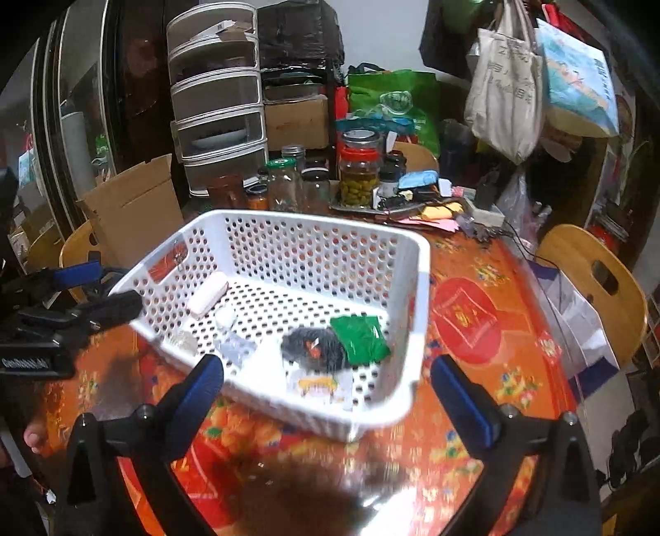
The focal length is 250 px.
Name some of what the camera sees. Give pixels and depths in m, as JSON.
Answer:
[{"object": "white perforated basket", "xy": [417, 297], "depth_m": 0.187}, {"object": "grey packet", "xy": [236, 349], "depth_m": 0.288}, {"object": "pink-white roll", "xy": [208, 295], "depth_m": 0.337}, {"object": "green packet", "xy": [361, 340], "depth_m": 0.271}, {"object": "cardboard box", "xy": [132, 206], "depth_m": 0.404}]

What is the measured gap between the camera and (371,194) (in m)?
0.54

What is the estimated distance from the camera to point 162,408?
6.5 centimetres

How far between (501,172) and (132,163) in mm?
1400

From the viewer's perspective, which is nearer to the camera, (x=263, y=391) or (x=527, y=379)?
(x=263, y=391)

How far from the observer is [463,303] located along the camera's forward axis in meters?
0.35

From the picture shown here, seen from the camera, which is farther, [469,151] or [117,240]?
[469,151]

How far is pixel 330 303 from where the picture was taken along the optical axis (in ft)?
1.13

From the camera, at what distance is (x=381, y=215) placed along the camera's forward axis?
533mm

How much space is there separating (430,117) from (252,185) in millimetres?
760

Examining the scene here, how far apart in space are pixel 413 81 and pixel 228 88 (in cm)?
70.0

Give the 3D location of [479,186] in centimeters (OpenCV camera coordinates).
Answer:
(38.2, -24.2, 52.0)

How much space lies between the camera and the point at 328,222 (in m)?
0.29

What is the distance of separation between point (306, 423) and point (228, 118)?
62.4cm

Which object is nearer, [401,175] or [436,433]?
[436,433]

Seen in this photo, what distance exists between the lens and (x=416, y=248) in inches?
9.87

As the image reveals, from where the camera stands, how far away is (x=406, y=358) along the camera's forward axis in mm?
147

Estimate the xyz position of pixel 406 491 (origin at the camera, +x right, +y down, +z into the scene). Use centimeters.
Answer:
(7.4, 19.5, 16.8)
